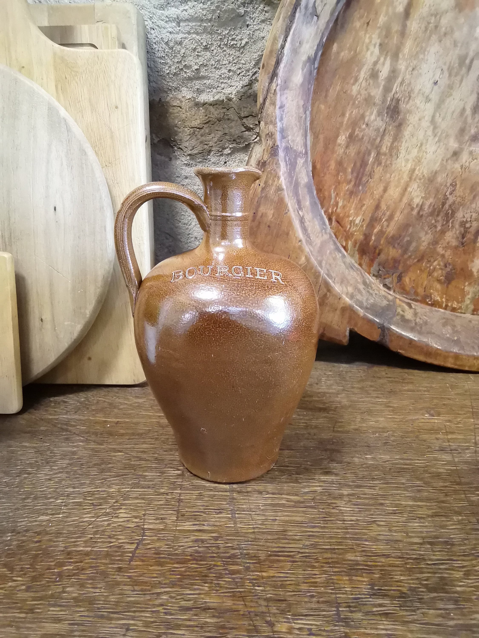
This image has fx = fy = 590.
Estimate the distance that separates the jug neck at column 228, row 204 and the brown glazed jug at column 222, row 331. Report lengths in m.
Around 0.118 m

Say the depth of the jug handle. Report lengths in m.
Around 0.539 m

What length does the jug spout rim have? Report lengths in m.
Around 0.057 m

Whats the length of the brown glazed jug
Report lengths in m.
Around 0.263 m

How broad is the jug neck? Report lengths in m.
Around 0.037 m

Compared to 0.064 m, is the brown glazed jug wider? Write 1 for yes and 0 for no.
1

real length of the jug neck? Report lengths in m.
Around 0.067 m

